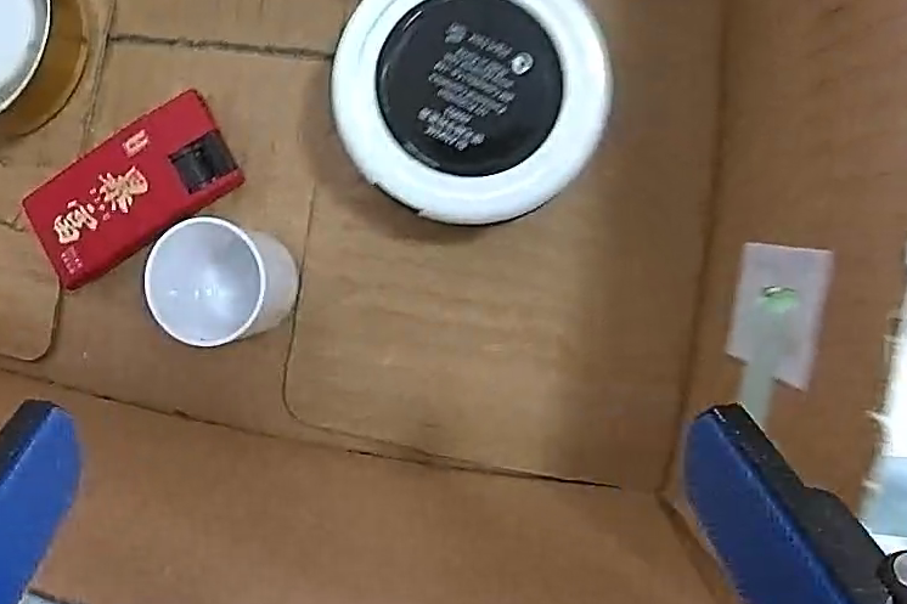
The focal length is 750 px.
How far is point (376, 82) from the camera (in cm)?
19.8
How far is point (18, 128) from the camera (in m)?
0.233
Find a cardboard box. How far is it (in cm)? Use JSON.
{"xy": [422, 486], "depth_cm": 19.9}
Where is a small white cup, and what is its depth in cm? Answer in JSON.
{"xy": [219, 283], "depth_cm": 19.2}
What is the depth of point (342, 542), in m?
0.159
